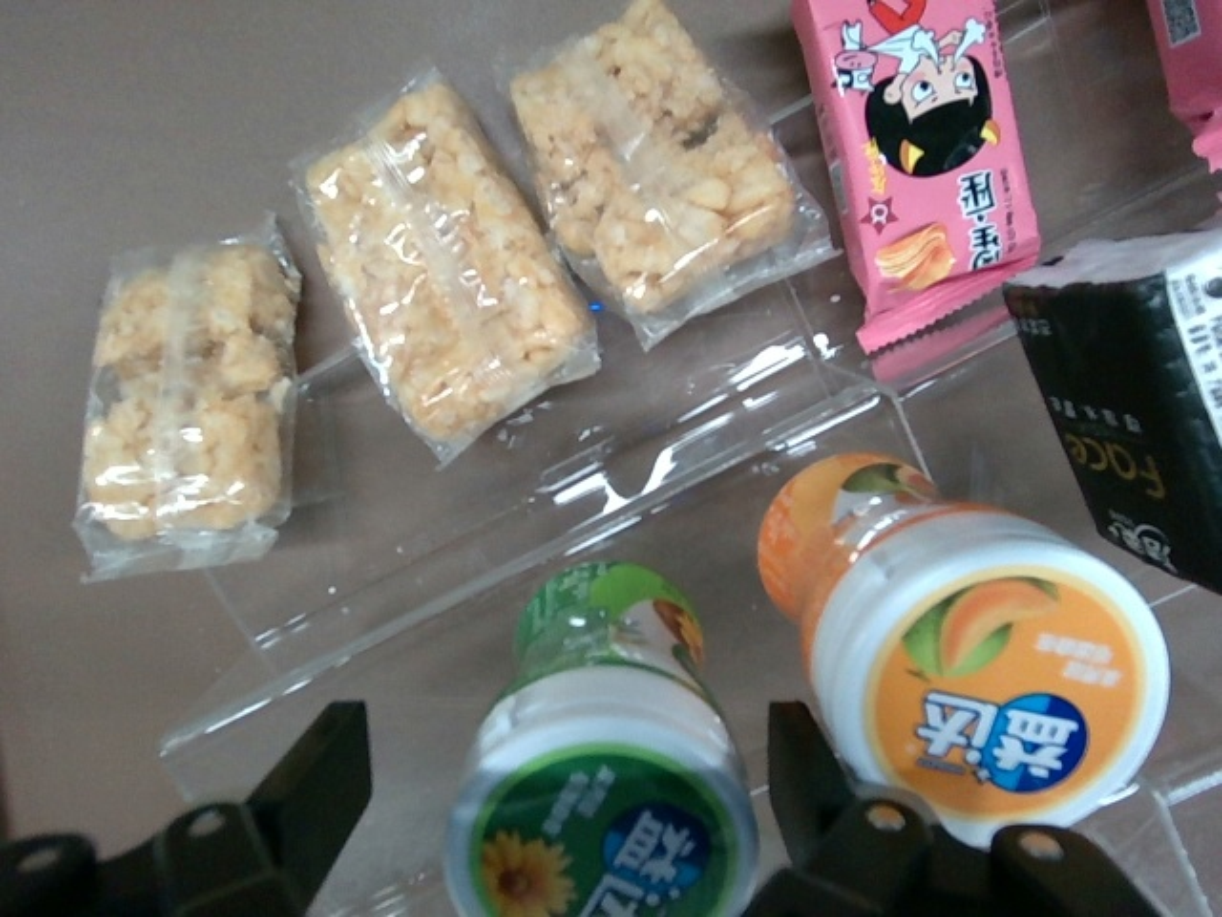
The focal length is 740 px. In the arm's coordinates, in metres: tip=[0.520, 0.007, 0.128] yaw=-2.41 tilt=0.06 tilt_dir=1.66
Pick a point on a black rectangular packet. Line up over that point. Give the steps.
Black rectangular packet: pixel (1117, 319)
Going straight down, the gripper lands at: (573, 712)
Gap right in the picture ≈ 0.108 m
Gap up in the picture ≈ 0.079 m
Picture right, in the arm's axes = (cos(yaw), sin(yaw)) = (cos(-2.41), sin(-2.41)) = (-0.744, -0.668)
Picture up, in the arm's axes = (-sin(yaw), cos(yaw)) = (0.668, -0.744)
Move = gap right * picture right + gap up * picture up = 0.108 * (-0.744, -0.668) + 0.079 * (0.668, -0.744) = (-0.028, -0.131) m
Goal = tip + move = (0.520, 0.007) + (-0.028, -0.131) = (0.492, -0.124) m
Distance to move = sqrt((-0.028)^2 + (-0.131)^2) = 0.134 m
Lined up already (within 0.02 m)? 0.134 >= 0.02, so no
